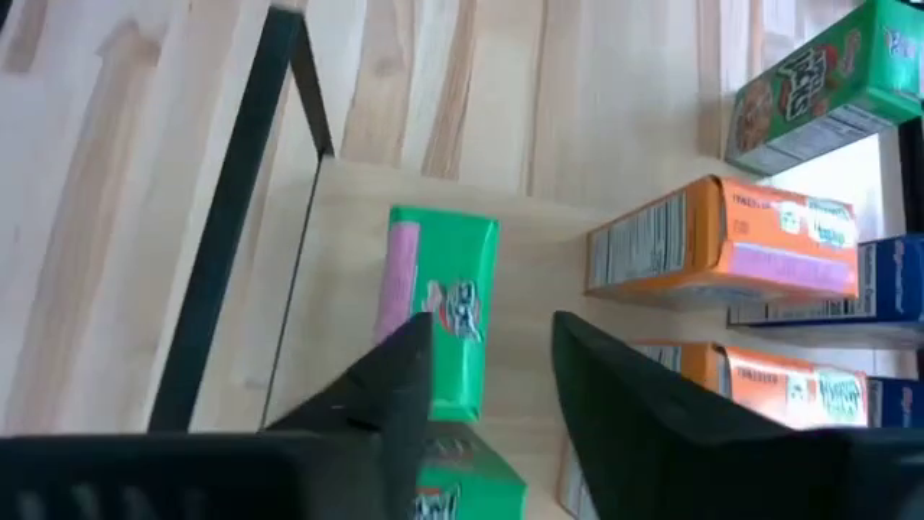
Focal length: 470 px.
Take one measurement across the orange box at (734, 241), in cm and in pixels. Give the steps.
Actual size ~ 13.6 cm
Edges: (586, 241), (856, 241)
Apparent size = 856 - 586 = 270 px
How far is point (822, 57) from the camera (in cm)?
32.1
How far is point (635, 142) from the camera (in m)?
0.381
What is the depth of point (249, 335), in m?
0.305
